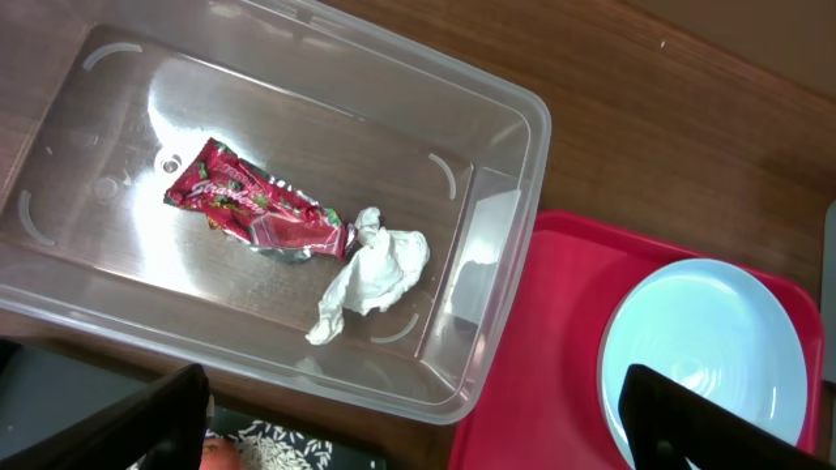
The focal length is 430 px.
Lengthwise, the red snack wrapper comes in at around 0.113 m.
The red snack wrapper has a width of 0.046 m.
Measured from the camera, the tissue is 0.272 m away.
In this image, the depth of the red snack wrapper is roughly 0.274 m.
